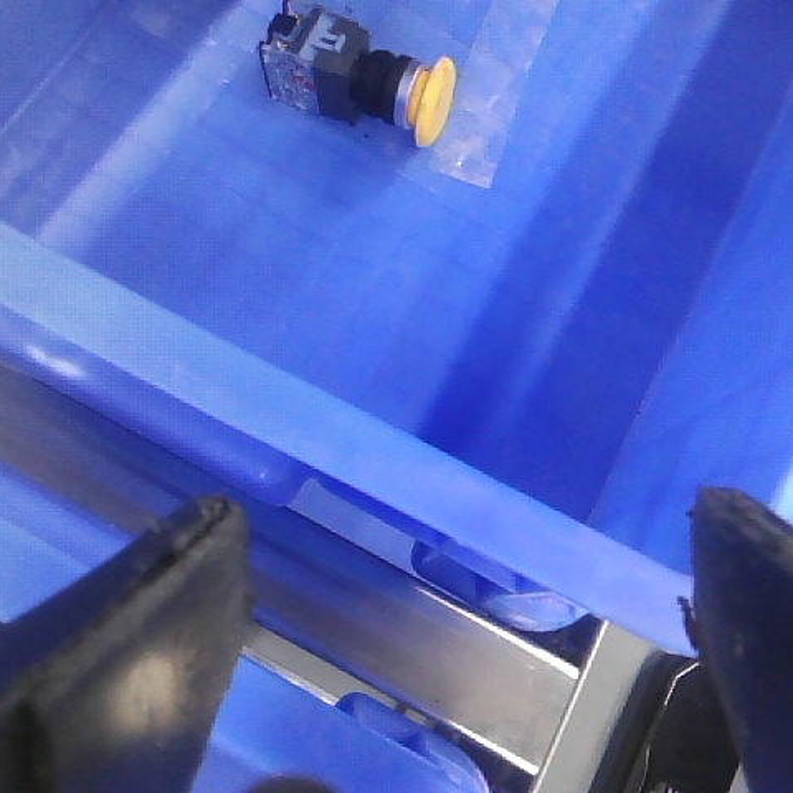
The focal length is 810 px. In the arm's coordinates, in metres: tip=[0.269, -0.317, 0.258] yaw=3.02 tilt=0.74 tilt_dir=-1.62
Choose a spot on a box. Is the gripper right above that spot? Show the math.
Box: pixel (425, 479)
Spot straight below the gripper: (470, 648)
Gap right in the image ≈ -0.008 m
Gap up in the image ≈ 0.027 m
Image right, in the arm's axes = (cos(yaw), sin(yaw)) = (cos(3.02), sin(3.02)) = (-0.993, 0.121)
Image up, in the arm's axes = (-sin(yaw), cos(yaw)) = (-0.121, -0.993)
Move = gap right × image right + gap up × image up = -0.008 × (-0.993, 0.121) + 0.027 × (-0.121, -0.993) = (0.005, -0.028) m
New position = tip + move = (0.269, -0.317) + (0.005, -0.028) = (0.274, -0.345) m
Length of the move = √(0.005² + (-0.028)²) = 0.028 m
Lined up (within 0.02 m)? 0.028 ≥ 0.02, so no
